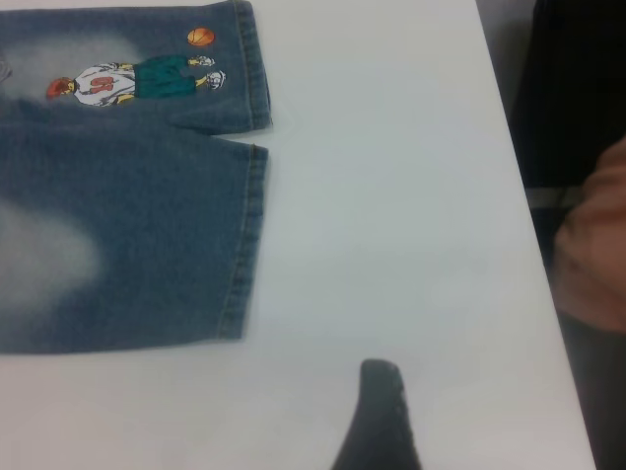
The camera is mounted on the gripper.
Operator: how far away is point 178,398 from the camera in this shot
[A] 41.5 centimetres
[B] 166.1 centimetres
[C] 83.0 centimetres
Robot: A
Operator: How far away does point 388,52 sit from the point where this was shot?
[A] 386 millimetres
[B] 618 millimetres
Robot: B
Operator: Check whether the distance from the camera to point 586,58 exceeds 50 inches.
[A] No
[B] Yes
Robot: A
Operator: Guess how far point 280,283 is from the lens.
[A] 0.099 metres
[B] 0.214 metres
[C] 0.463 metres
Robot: C
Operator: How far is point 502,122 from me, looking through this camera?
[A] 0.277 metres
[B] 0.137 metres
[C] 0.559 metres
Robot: C
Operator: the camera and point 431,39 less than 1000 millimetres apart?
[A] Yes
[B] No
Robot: A
